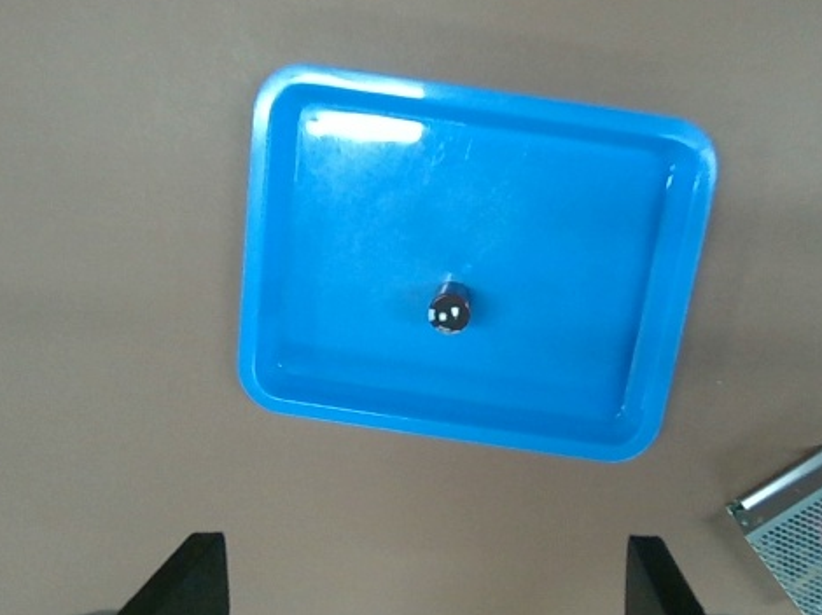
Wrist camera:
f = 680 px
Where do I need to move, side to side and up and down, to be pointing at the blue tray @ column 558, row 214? 0.078m to the right and 0.109m up in the tool frame.
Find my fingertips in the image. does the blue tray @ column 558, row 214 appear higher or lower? The blue tray @ column 558, row 214 is higher in the image.
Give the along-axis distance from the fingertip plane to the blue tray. Roughly 0.368m.
